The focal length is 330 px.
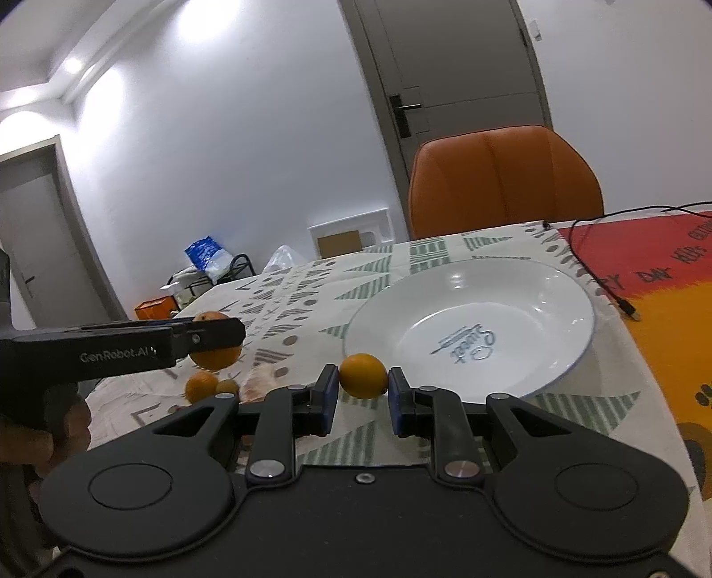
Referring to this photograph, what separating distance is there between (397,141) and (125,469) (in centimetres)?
172.3

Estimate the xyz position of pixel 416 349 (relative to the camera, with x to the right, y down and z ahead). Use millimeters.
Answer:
(45, 49, 290)

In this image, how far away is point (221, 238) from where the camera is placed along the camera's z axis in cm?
198.1

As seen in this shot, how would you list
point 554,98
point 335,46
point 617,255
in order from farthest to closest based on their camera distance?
point 335,46 → point 554,98 → point 617,255

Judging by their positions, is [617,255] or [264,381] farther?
[617,255]

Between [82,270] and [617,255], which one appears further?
[82,270]

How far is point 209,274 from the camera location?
185.9 centimetres

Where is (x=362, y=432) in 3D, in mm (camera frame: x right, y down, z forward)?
(-2, 100, 225)

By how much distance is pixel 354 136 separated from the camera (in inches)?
62.25

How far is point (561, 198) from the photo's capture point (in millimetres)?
667

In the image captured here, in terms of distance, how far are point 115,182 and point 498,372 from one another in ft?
9.05

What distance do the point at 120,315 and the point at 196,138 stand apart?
1608mm

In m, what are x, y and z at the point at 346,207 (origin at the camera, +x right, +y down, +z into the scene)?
(-0.102, -0.471, 1.768)

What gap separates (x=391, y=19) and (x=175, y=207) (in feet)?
5.74

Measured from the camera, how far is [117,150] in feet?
5.79

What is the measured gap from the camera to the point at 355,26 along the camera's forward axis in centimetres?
128.5

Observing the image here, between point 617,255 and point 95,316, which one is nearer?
point 617,255

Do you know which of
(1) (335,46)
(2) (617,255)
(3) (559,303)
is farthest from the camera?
(1) (335,46)

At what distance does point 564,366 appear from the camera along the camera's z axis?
176mm

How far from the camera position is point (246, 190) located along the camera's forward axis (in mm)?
1809

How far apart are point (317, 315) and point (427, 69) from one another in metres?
1.52

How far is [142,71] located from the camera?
4.871ft

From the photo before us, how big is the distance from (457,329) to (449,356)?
3.8 centimetres
